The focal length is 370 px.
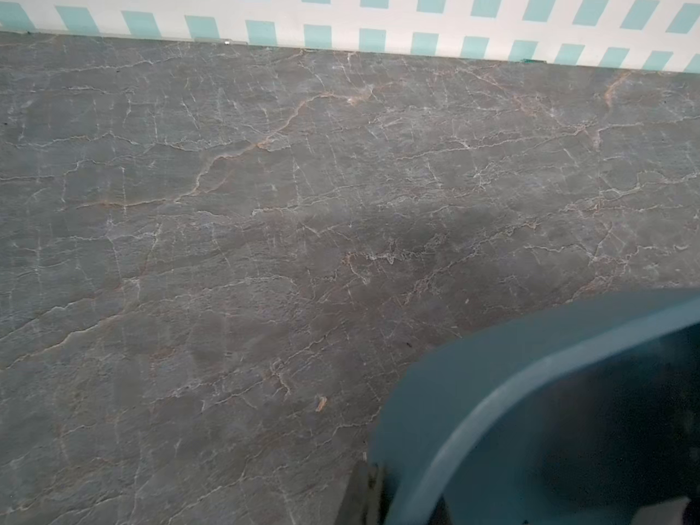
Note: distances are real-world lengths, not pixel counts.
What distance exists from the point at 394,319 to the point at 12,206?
28.2 cm

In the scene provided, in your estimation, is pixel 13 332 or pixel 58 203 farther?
pixel 58 203

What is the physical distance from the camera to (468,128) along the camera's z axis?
350 millimetres

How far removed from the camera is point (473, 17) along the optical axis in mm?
405

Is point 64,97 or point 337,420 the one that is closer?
point 337,420

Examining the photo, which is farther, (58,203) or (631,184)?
(631,184)

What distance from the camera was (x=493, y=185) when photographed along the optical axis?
0.316 metres

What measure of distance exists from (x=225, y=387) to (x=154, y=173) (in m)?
0.175

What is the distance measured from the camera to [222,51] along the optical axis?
0.386 m

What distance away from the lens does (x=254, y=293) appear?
262mm

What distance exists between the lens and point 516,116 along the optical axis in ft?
1.182

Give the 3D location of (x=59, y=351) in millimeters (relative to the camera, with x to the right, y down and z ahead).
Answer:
(-174, 51, 241)

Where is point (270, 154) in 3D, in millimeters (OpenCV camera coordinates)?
(-65, -85, 323)

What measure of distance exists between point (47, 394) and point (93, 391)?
0.024 meters

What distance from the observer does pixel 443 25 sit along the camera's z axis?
412 millimetres

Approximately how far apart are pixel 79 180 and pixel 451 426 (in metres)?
0.336

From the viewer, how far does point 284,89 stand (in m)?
0.363
